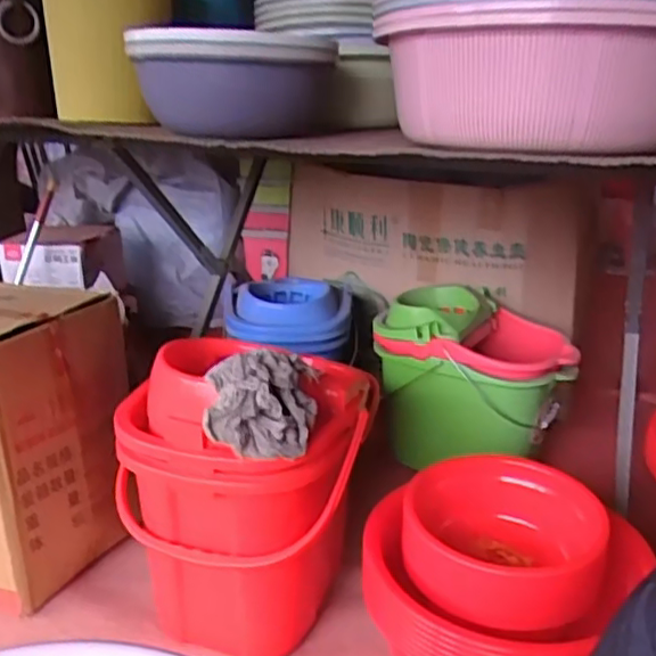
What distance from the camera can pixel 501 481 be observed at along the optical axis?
0.979m

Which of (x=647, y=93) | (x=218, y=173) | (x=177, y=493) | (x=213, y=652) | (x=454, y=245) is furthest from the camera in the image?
(x=218, y=173)

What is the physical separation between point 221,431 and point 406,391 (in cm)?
57.4

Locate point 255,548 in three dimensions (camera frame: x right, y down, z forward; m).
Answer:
(-0.087, 0.266, 0.848)

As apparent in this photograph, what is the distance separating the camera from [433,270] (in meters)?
1.494

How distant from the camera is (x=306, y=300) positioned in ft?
4.565

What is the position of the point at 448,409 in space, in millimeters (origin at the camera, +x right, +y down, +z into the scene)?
(219, 149, 1282)

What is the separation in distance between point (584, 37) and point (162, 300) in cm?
156.8

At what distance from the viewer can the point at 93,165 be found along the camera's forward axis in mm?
1965

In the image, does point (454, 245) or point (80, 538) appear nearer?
point (80, 538)

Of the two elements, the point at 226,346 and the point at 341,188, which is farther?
the point at 341,188

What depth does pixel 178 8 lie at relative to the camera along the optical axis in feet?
4.165

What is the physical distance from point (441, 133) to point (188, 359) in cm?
43.5

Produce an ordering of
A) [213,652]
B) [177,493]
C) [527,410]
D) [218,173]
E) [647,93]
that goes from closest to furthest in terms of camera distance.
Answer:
[647,93]
[177,493]
[213,652]
[527,410]
[218,173]

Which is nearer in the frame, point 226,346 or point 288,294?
point 226,346

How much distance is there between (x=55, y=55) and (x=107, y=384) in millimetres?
542

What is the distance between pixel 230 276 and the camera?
64.92 inches

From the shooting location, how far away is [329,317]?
1345 millimetres

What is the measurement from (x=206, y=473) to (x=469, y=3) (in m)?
0.559

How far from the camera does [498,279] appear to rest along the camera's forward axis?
4.681 ft

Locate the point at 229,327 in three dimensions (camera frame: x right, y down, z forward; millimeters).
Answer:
(-191, -1, 1363)

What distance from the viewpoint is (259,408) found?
771 millimetres

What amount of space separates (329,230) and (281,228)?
1.688 feet
